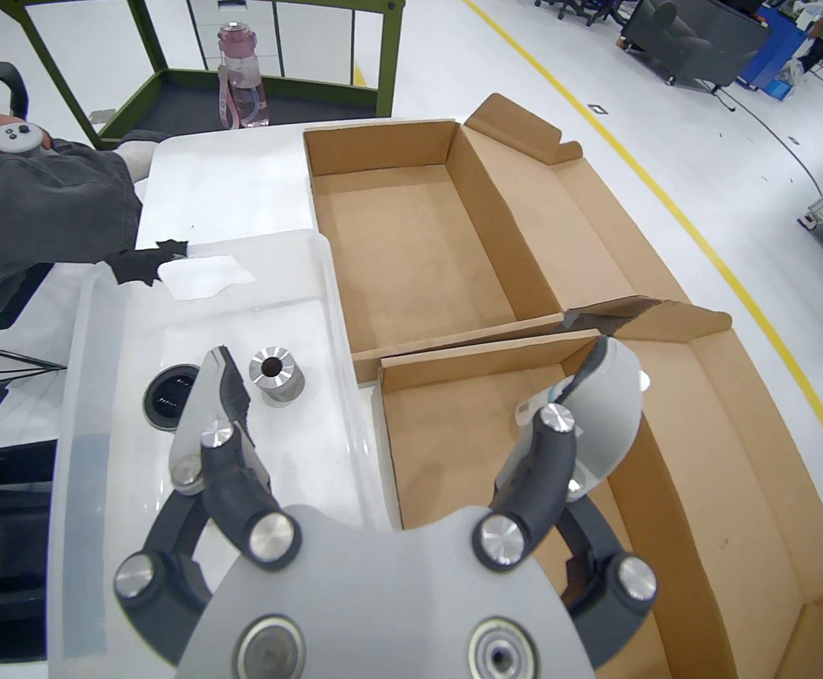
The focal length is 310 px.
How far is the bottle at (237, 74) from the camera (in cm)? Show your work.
Actual size ≈ 9.3 cm
Opposite edges: (219, 77), (259, 72)
Size in the image = sqrt((259 - 219)^2 + (77 - 72)^2) = 40 px
Distance from the camera = focal length * actual size / size in the image = 310 * 9.3 / 40 = 72.1 cm
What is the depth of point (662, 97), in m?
2.149
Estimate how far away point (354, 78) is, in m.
1.806
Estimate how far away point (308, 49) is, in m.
1.499
